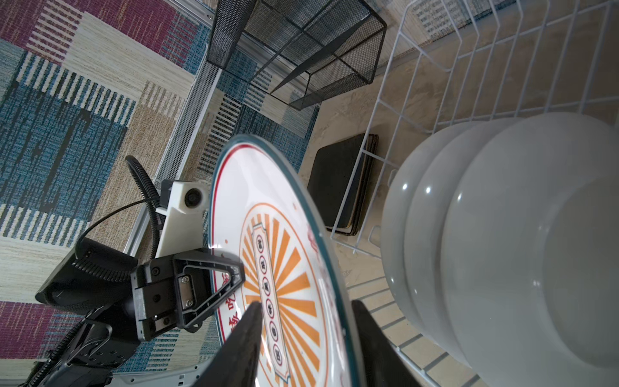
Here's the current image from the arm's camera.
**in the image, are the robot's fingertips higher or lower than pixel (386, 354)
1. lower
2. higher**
2. higher

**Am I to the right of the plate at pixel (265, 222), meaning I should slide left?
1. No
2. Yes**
2. Yes

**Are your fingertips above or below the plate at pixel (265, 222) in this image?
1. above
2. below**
2. below

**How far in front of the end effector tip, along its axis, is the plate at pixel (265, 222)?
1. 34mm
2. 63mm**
2. 63mm

